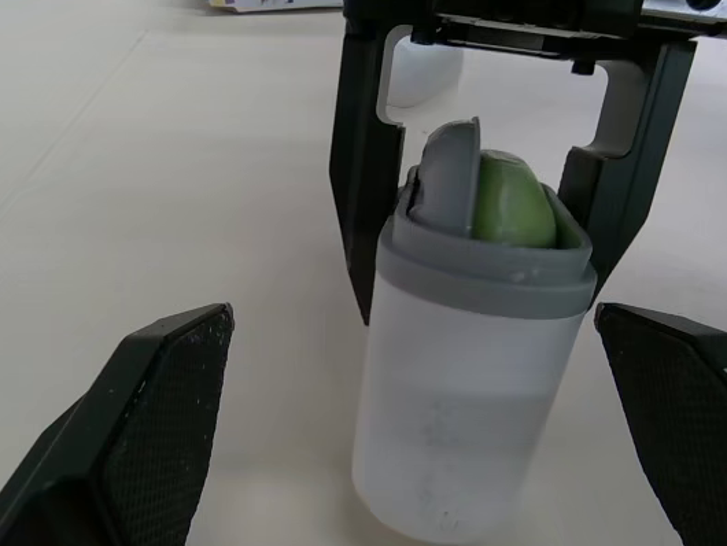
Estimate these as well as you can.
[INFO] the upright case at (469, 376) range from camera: 0.101 m
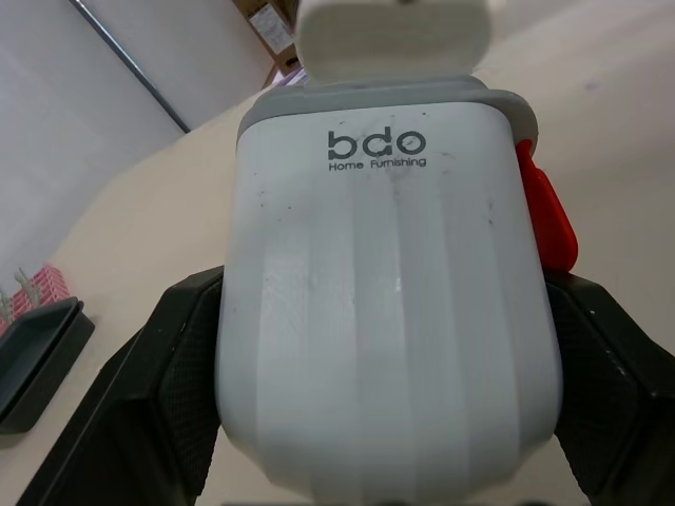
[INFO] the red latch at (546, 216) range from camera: 0.086 m
